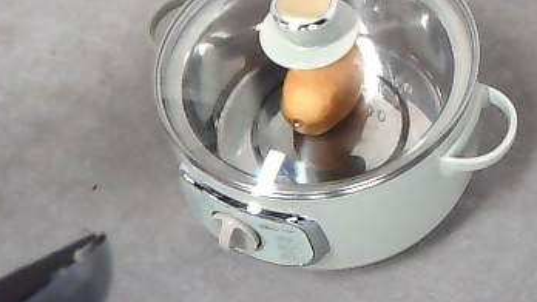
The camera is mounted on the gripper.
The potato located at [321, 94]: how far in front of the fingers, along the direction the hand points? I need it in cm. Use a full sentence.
The fingertips would draw even with the potato located at [321, 94] after a forward move of 39 cm.
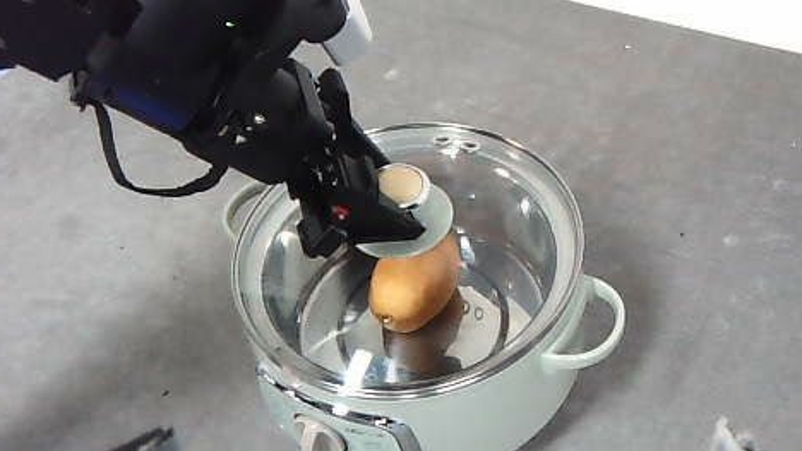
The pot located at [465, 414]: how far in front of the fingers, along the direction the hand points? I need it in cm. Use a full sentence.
The fingertips would draw even with the pot located at [465, 414] after a forward move of 31 cm.
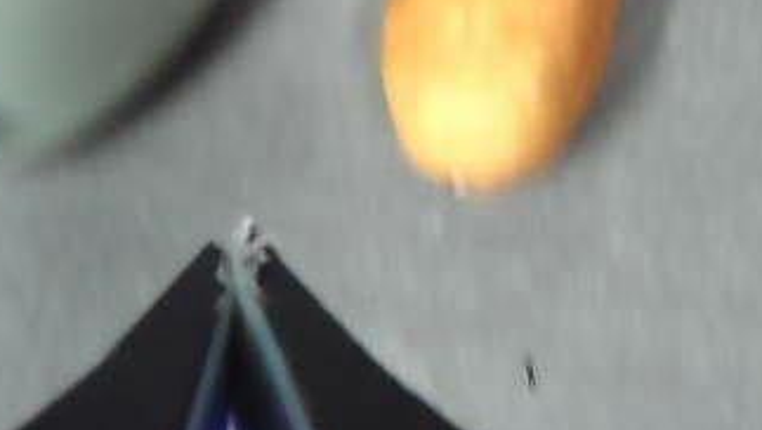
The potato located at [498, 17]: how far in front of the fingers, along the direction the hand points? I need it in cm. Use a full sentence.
The fingertips would draw even with the potato located at [498, 17] after a forward move of 13 cm.
